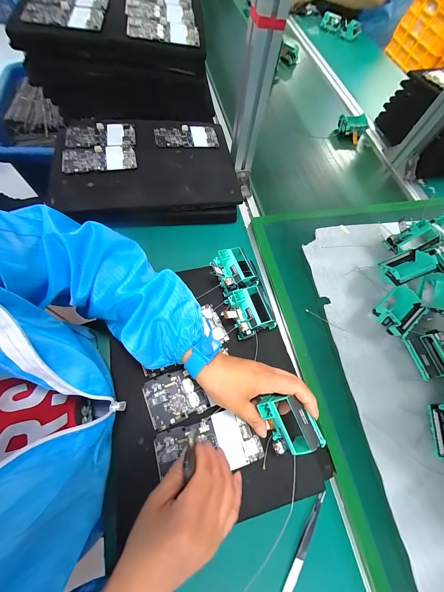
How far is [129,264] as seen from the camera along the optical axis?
0.31 metres

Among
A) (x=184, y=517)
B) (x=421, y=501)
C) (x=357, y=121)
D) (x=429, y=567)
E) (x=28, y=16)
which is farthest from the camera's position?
(x=357, y=121)

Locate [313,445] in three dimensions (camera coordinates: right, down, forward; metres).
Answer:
(0.100, 0.163, 0.257)

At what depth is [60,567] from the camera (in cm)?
17.9

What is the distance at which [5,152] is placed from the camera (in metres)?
0.59

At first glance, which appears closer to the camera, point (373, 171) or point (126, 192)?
point (126, 192)

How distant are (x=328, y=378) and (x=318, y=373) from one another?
0.02 m

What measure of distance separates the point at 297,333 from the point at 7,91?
3.464 ft

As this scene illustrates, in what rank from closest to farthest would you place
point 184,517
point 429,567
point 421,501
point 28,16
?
1. point 184,517
2. point 429,567
3. point 421,501
4. point 28,16

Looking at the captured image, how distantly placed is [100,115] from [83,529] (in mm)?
662

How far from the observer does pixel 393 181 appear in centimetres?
62.2

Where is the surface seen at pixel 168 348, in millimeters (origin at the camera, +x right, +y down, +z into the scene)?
(-65, 63, 286)

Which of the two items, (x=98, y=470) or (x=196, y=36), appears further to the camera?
(x=196, y=36)

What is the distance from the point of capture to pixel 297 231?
0.48m

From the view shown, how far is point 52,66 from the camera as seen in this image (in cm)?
41.7

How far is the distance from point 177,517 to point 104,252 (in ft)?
0.96

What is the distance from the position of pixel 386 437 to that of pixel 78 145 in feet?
2.33

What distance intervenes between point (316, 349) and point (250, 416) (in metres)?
0.17

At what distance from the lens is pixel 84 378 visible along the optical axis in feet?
0.74

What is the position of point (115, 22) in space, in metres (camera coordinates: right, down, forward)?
(-0.184, -0.472, 0.409)

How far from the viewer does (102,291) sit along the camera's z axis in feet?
0.97

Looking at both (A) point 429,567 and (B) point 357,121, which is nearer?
(A) point 429,567

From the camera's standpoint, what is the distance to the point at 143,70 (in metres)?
0.46
